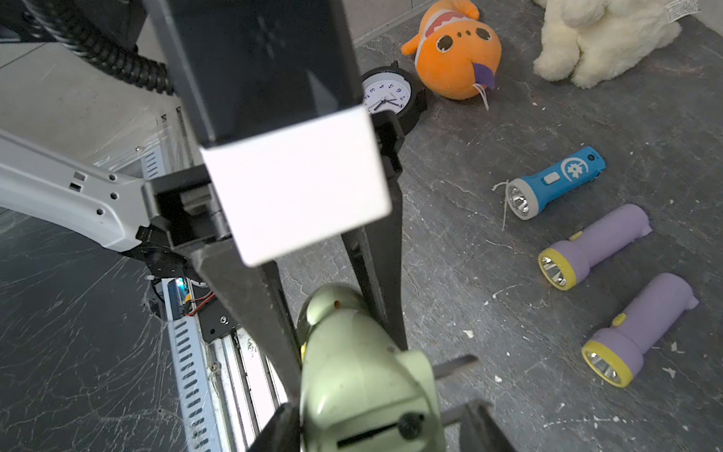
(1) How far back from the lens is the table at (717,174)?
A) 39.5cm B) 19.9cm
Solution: A
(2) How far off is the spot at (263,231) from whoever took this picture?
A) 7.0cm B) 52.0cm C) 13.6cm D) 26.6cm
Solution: A
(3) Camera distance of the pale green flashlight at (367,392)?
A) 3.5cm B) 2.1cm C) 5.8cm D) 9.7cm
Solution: D
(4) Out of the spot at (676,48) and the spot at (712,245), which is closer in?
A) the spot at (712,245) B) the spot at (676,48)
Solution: A
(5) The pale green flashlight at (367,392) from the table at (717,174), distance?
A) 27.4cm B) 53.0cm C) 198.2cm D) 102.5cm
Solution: B
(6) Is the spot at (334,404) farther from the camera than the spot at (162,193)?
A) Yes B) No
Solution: B
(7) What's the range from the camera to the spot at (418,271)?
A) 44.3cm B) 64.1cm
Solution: A
